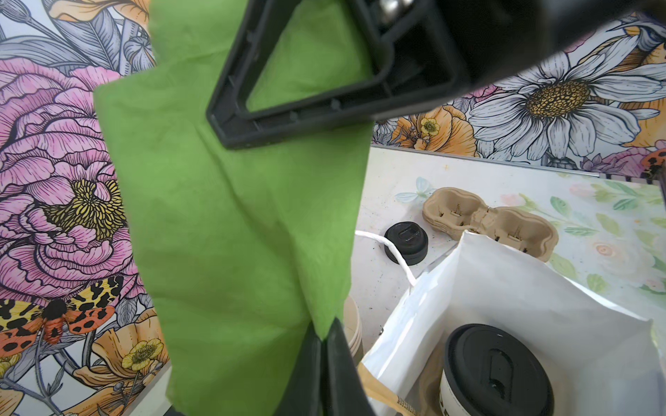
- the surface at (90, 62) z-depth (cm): 30.6
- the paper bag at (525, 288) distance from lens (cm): 20.7
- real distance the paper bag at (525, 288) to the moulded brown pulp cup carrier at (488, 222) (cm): 28.8
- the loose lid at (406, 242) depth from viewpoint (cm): 49.2
